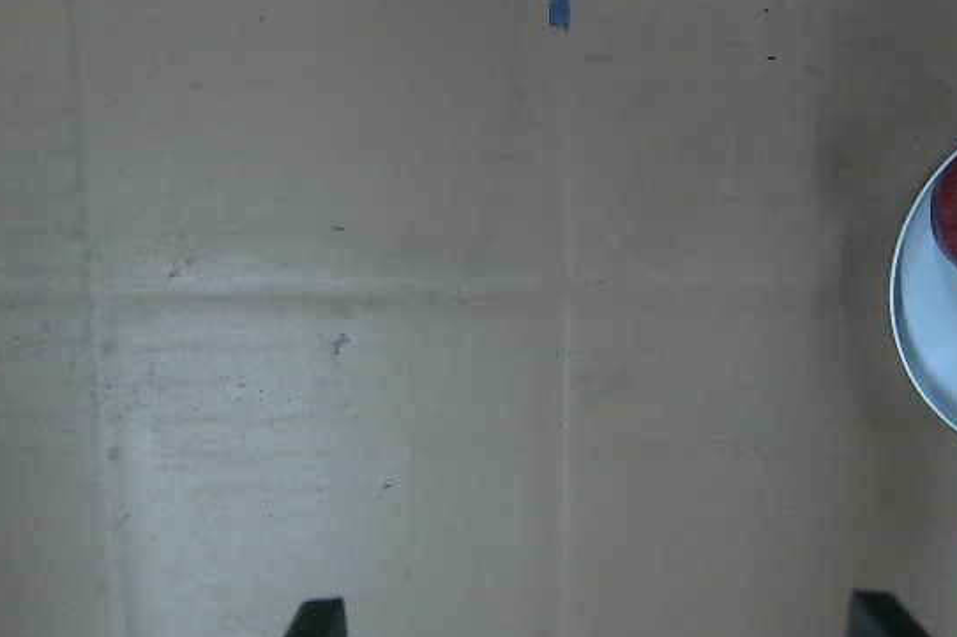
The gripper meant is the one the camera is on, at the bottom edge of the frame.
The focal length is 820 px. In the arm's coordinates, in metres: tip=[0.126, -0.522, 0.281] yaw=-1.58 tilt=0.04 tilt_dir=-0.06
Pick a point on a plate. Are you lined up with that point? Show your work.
Plate: pixel (945, 314)
Where the gripper would land: (558, 398)
Error right in the picture ≈ 0.202 m
Error up in the picture ≈ 0.041 m
Picture right, in the arm's axes = (cos(yaw), sin(yaw)) = (cos(-1.58), sin(-1.58)) = (-0.009, -1.000)
Picture up, in the arm's axes = (-sin(yaw), cos(yaw)) = (1.000, -0.009)
Move = error right × picture right + error up × picture up = 0.202 × (-0.009, -1.000) + 0.041 × (1.000, -0.009) = (0.039, -0.202) m
New position = tip + move = (0.126, -0.522) + (0.039, -0.202) = (0.165, -0.724) m
Length of the move = √(0.039² + (-0.202)²) = 0.206 m
Lined up (within 0.02 m)? 0.206 ≥ 0.02, so no
